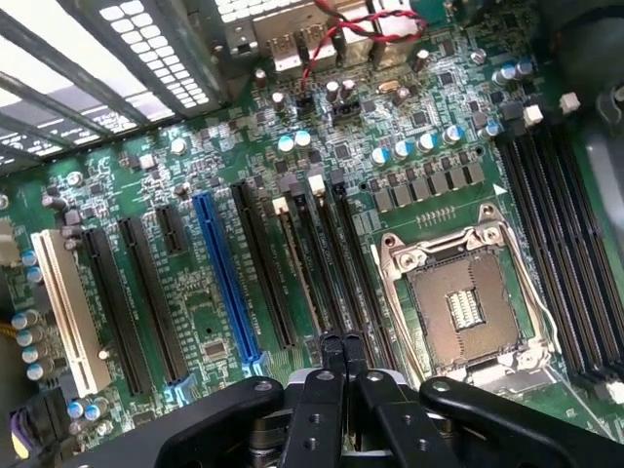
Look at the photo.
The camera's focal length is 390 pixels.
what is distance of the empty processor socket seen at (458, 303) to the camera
20.7 cm
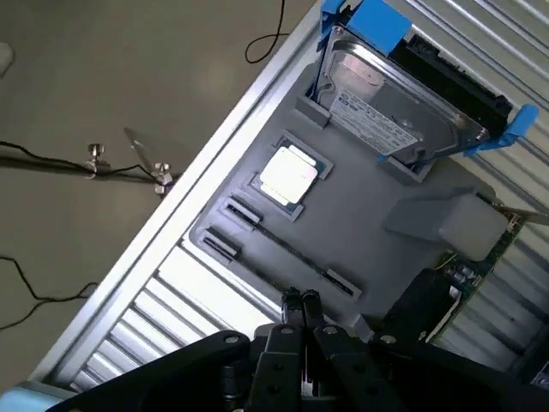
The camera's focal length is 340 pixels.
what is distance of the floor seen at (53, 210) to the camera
123.5 cm
